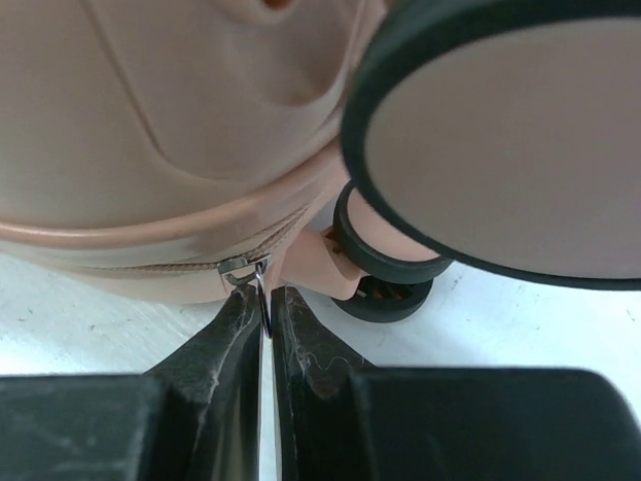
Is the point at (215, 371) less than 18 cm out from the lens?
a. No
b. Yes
b
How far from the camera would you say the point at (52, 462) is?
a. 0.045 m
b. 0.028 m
b
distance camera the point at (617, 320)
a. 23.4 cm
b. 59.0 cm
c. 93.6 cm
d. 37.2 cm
a
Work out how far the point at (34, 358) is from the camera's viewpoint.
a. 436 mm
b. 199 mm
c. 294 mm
b
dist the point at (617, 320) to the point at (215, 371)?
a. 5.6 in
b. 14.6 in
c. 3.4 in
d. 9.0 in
d
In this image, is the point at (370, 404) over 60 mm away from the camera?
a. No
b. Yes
a
